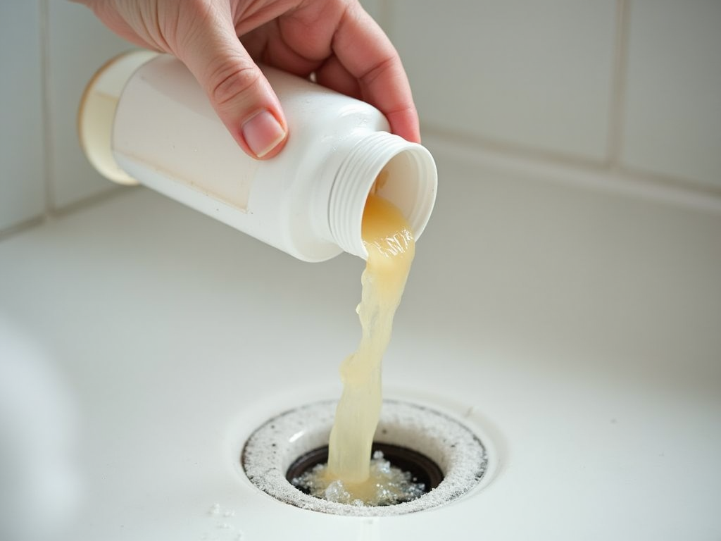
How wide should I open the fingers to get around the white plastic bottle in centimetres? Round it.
6
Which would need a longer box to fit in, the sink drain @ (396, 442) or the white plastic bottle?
white plastic bottle
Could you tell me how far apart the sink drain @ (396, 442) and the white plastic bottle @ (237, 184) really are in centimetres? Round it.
13
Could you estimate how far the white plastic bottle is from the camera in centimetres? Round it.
58
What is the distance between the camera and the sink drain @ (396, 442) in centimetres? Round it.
63
